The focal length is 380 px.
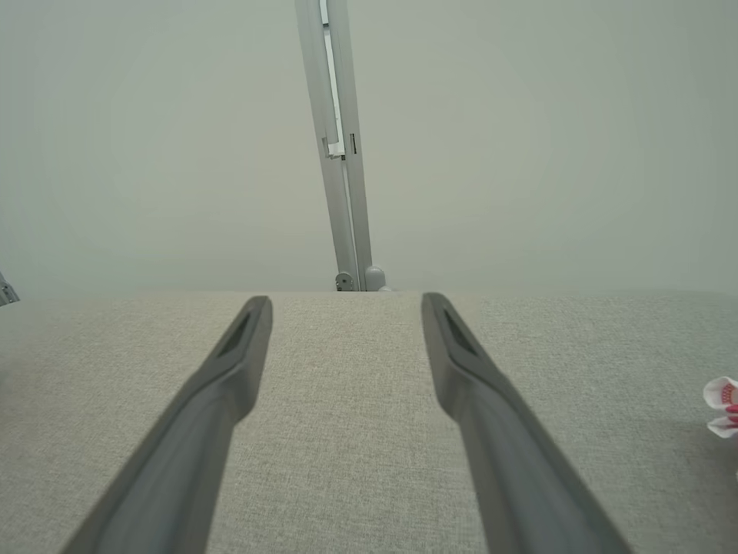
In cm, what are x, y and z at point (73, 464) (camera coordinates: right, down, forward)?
(-22.0, 14.0, 25.8)

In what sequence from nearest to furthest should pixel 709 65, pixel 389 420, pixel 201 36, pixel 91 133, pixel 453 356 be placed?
pixel 453 356 < pixel 389 420 < pixel 709 65 < pixel 201 36 < pixel 91 133

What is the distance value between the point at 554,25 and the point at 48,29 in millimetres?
852

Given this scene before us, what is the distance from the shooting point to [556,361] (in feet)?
1.055

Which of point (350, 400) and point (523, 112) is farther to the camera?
point (523, 112)

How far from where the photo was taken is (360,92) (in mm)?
621

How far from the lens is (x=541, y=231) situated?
2.259ft

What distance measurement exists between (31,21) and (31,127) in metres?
0.206

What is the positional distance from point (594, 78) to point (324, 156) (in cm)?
42.2

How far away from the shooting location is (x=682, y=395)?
0.930 ft

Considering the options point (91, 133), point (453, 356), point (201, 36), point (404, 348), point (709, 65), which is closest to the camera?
point (453, 356)

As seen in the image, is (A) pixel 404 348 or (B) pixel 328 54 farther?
(B) pixel 328 54

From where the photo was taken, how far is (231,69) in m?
0.616

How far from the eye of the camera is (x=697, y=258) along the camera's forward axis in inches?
26.33

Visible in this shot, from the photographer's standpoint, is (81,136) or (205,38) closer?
(205,38)

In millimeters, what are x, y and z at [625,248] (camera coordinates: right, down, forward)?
(435, -49, 680)

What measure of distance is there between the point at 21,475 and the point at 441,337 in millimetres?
345

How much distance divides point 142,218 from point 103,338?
0.470 metres

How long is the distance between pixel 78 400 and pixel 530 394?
38.2cm

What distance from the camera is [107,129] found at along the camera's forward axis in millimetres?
695

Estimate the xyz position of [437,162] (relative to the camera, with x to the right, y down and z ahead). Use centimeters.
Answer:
(11.5, -19.4, 65.8)

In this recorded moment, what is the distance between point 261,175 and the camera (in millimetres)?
699

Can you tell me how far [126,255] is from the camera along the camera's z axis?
840 mm
